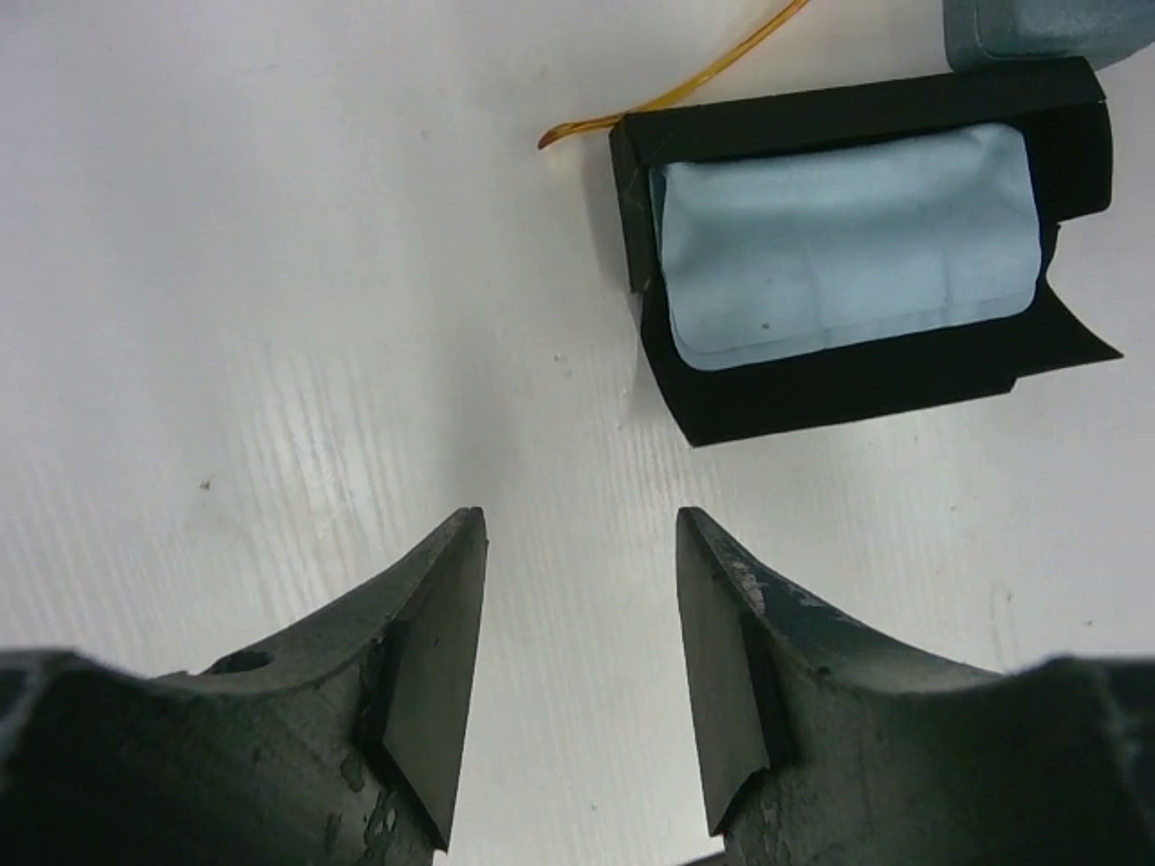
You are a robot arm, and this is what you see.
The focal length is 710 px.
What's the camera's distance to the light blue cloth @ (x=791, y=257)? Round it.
I'd estimate 0.23 m.
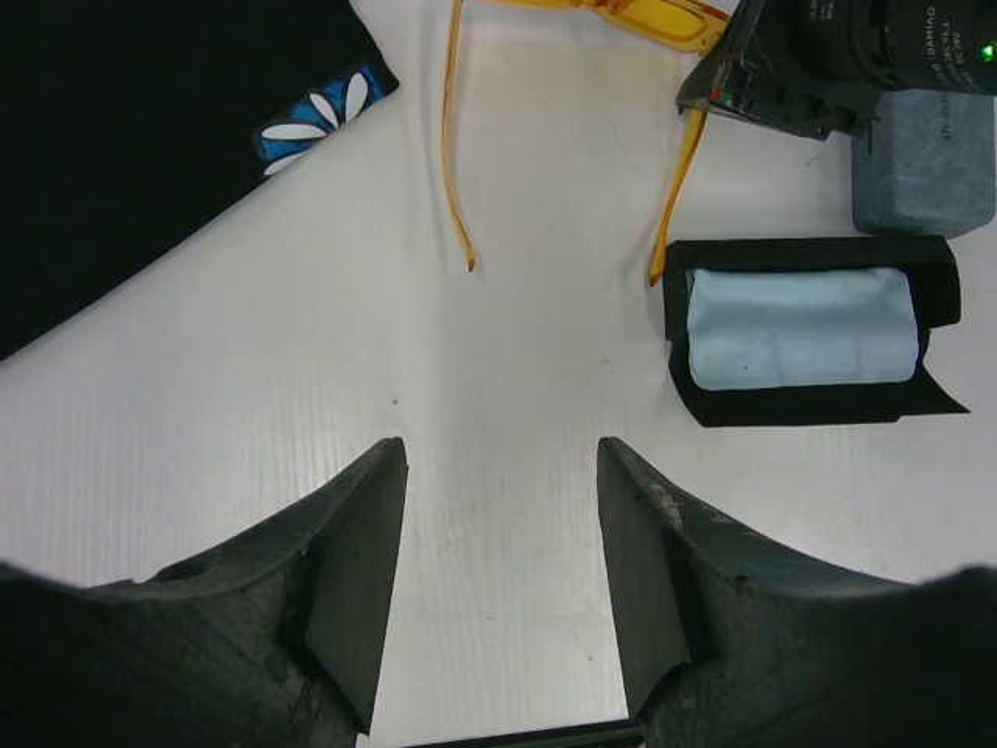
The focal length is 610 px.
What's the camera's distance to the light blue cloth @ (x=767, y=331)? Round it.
I'd estimate 0.33 m.
